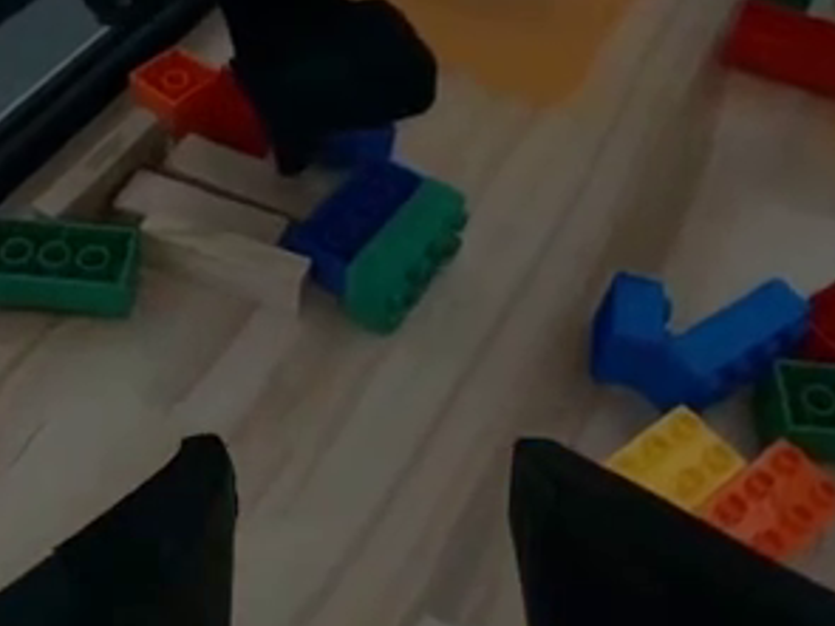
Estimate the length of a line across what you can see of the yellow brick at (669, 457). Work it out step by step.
True size ≈ 3.2 cm
Edge pixels: (643, 431), (709, 497)
Size in the image = √((709 - 643)² + (497 - 431)²) = 93 px
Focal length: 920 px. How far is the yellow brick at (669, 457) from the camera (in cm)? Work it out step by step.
Distance from the camera = focal length · true size / size in the image = 920 · 3.2 / 93 = 31.7 cm
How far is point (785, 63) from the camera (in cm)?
48.1
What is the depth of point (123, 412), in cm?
35.9
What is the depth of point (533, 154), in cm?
45.1
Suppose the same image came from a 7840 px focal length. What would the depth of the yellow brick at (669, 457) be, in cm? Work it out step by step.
Distance from the camera = focal length · true size / size in the image = 7840 · 3.2 / 93 = 269.8 cm
